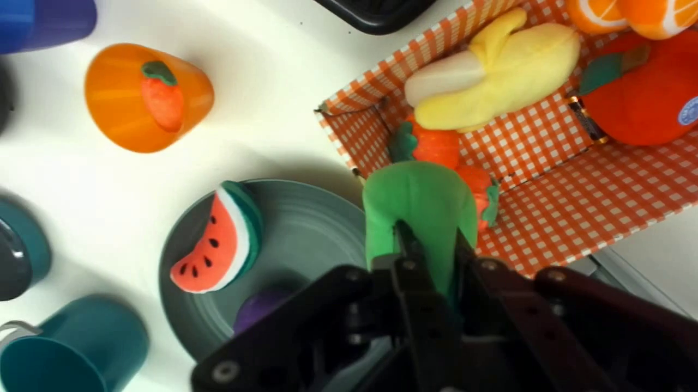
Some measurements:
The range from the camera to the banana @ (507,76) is 270 millimeters.
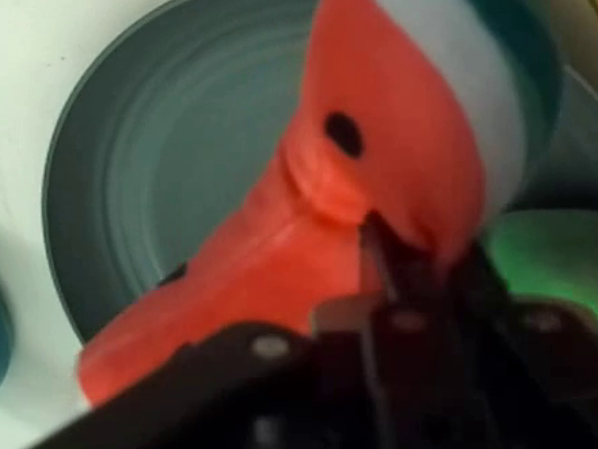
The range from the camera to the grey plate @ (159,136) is 406 millimeters.
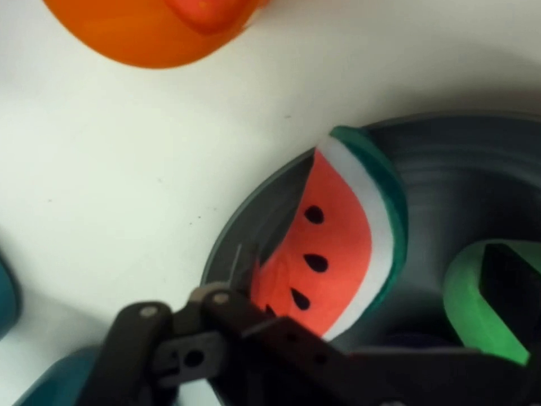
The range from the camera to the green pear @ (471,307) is 163 millimeters.
